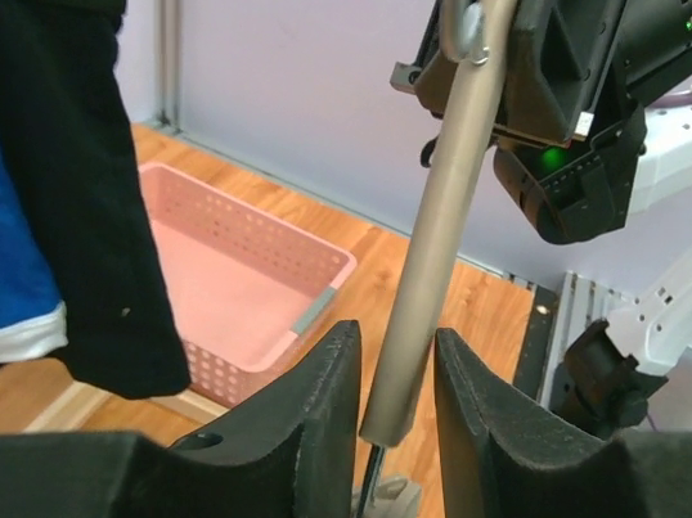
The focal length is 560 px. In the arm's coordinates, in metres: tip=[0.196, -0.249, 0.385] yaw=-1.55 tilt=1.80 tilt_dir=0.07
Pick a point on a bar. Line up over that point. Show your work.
Bar: at (445, 183)
Where the gripper would land: (393, 334)
Error right in the image ≈ 0.003 m
Error up in the image ≈ 0.006 m
Image right, in the arm's axes = (cos(yaw), sin(yaw)) = (cos(-1.55), sin(-1.55)) = (0.021, -1.000)
Image up, in the arm's axes = (-sin(yaw), cos(yaw)) = (1.000, 0.021)
Move = error right × image right + error up × image up = 0.003 × (0.021, -1.000) + 0.006 × (1.000, 0.021) = (0.006, -0.003) m
Goal = tip + move = (0.196, -0.249) + (0.006, -0.003) = (0.202, -0.252) m
Length of the move = √(0.006² + (-0.003)²) = 0.007 m
Lined up before moving (within 0.02 m)? 0.007 < 0.02, so yes
